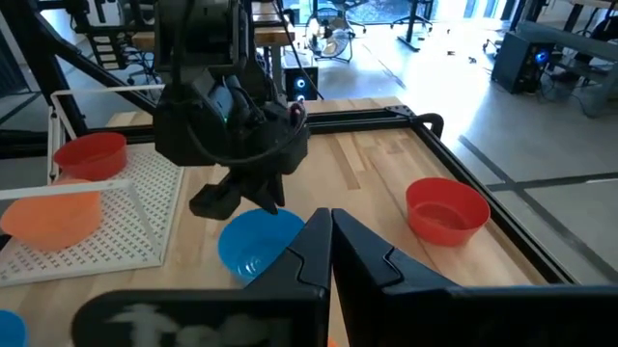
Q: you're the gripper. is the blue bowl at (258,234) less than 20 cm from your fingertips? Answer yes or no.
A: No.
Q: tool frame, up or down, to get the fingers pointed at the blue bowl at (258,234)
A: Down.
